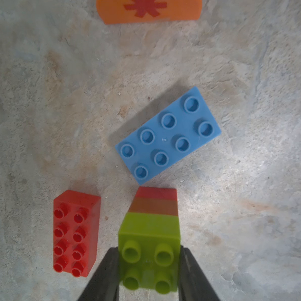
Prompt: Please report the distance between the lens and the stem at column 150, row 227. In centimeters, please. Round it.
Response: approx. 9 centimeters

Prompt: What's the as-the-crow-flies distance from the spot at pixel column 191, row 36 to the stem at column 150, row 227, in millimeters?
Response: approx. 108 millimeters

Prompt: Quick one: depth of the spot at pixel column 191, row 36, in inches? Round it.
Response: approx. 4 inches

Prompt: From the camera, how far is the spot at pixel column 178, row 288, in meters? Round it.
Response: approx. 0.08 meters

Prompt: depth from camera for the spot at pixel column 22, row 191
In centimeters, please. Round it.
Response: approx. 15 centimeters

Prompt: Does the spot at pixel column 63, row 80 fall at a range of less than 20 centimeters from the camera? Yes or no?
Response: yes

